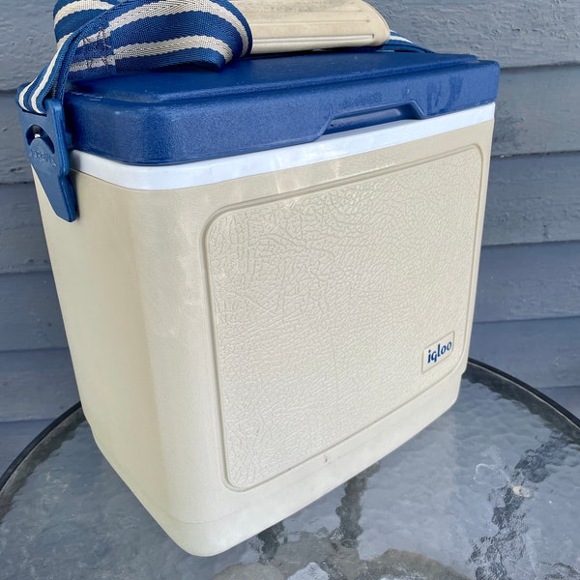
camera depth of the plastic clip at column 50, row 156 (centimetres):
62
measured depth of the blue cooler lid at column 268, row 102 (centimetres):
59
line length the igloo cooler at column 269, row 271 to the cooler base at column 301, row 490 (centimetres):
20
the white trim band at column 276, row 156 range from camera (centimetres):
61
